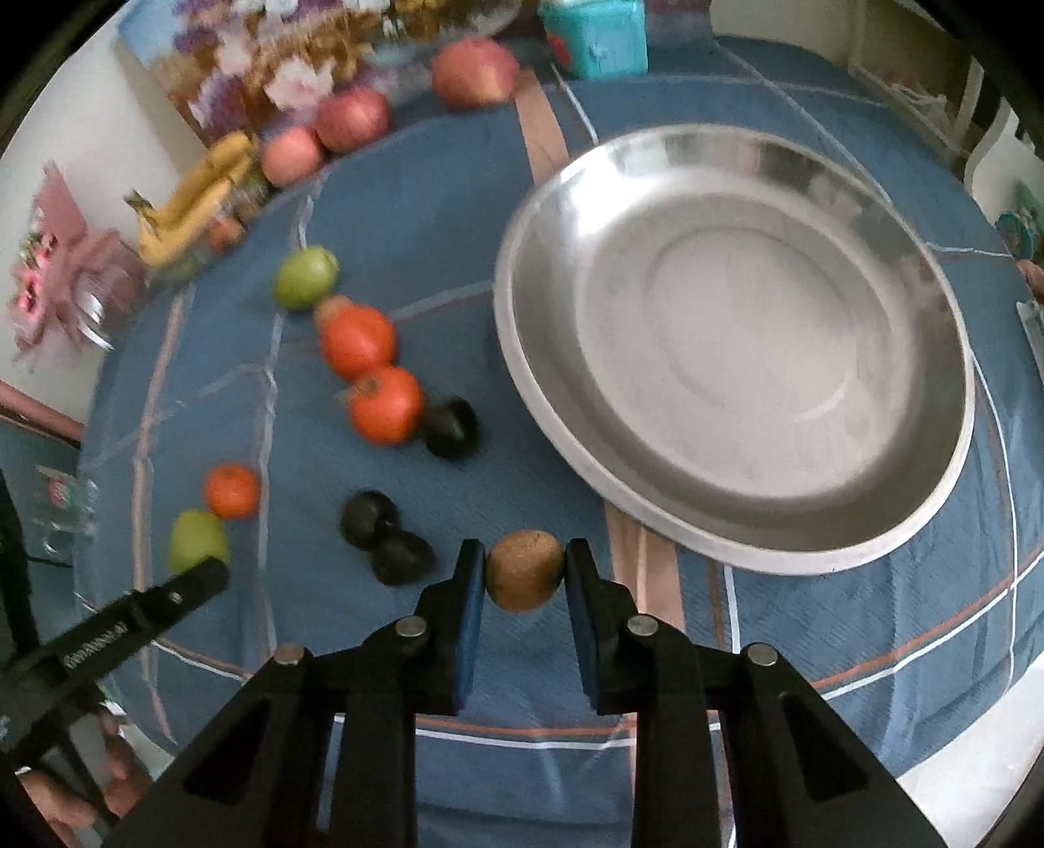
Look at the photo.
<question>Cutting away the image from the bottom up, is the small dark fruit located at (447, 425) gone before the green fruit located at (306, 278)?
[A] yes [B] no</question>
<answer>A</answer>
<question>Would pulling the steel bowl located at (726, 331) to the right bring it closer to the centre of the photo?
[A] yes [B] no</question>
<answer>B</answer>
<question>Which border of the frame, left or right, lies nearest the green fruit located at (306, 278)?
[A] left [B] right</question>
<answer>A</answer>
